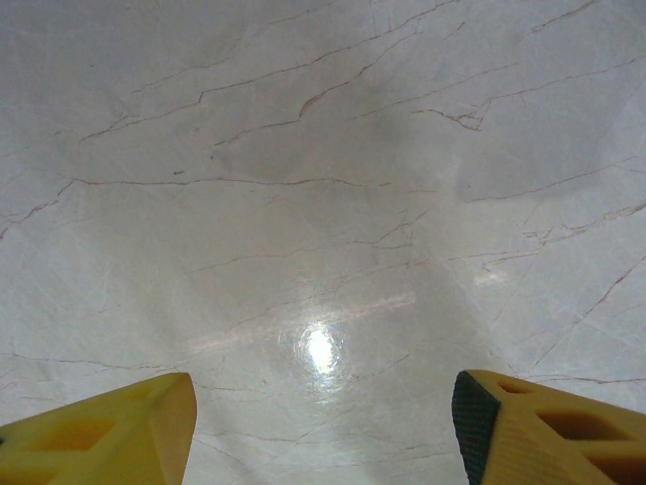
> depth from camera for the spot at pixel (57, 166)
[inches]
About 5.8 inches.
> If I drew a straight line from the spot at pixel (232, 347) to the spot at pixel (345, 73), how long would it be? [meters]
Around 0.113 meters, point to point.
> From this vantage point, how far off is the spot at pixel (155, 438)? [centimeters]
Depth: 7.2 centimeters.
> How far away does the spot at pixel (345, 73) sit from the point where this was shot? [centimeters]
It's 12.7 centimeters away.
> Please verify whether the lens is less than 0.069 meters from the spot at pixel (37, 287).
No.
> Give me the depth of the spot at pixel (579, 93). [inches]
Its depth is about 4.7 inches.
